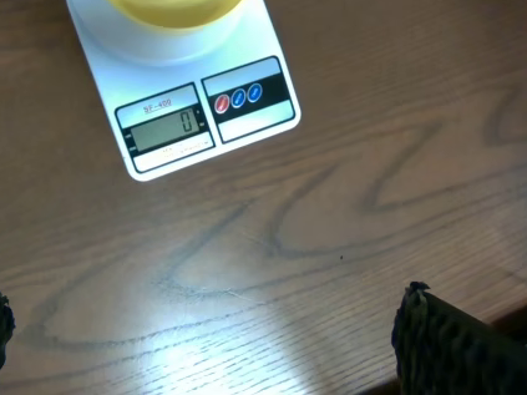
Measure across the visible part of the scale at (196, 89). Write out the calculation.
Real size ~ 15.1 cm
Edge pixels: (91, 70), (265, 8)
Size in the image = sqrt((265 - 91)**2 + (70 - 8)**2) = 185 px
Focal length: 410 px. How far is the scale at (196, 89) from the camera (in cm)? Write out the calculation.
Depth = focal length * real size / size in the image = 410 * 15.1 / 185 = 33.5 cm
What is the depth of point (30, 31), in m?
0.334
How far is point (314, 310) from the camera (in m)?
0.353
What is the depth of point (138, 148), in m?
0.322
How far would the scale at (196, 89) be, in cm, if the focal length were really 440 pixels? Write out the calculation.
Depth = focal length * real size / size in the image = 440 * 15.1 / 185 = 35.9 cm
